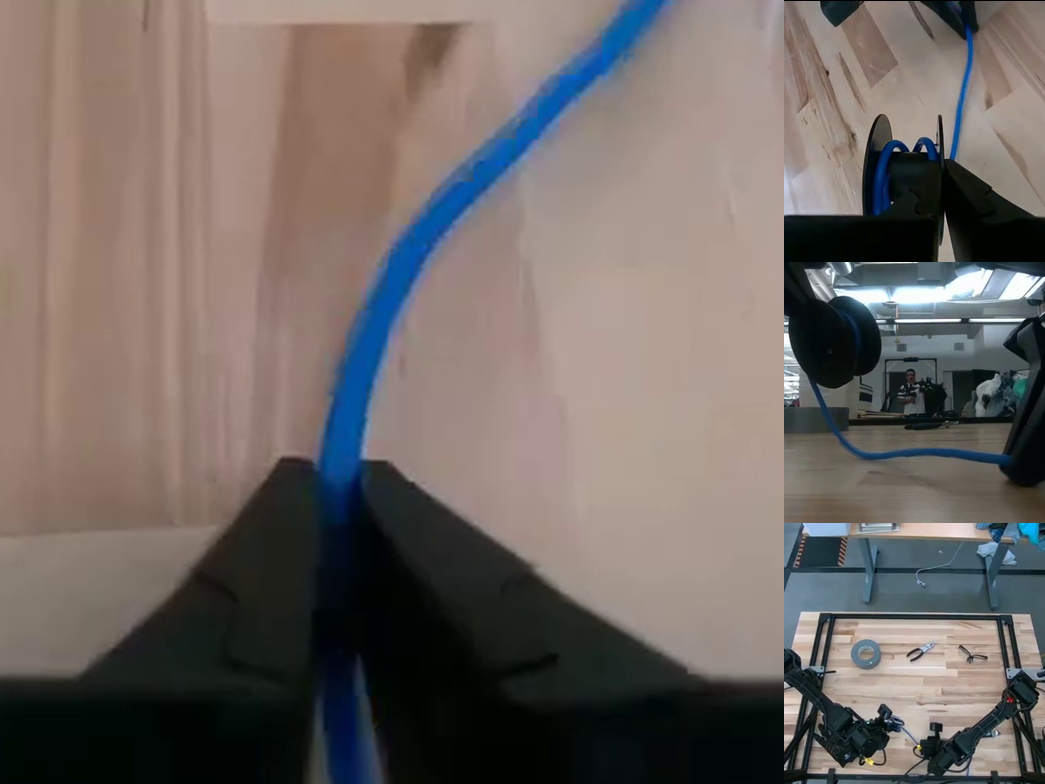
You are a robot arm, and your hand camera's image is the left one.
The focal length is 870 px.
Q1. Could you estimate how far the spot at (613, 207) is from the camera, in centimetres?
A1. 12 centimetres.

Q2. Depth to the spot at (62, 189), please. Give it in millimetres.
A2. 104 millimetres.

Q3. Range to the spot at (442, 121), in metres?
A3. 0.12 metres.

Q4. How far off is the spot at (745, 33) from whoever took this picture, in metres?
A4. 0.13 metres.

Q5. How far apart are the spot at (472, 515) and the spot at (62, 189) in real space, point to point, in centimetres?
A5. 7 centimetres.

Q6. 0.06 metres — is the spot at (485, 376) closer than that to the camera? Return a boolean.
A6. False

